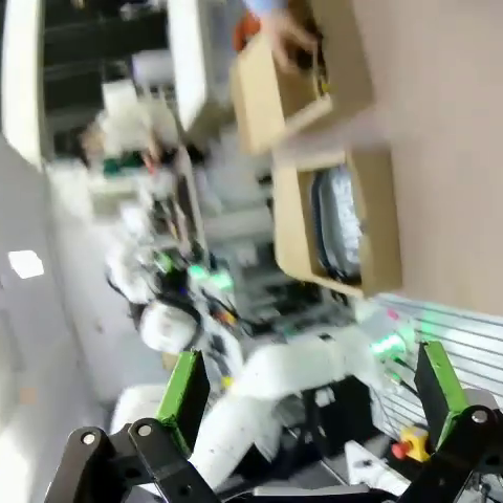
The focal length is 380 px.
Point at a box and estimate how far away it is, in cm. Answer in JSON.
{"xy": [370, 167], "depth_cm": 59.7}
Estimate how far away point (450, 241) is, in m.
0.533
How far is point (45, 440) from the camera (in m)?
2.710
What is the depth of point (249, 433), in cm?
74.3
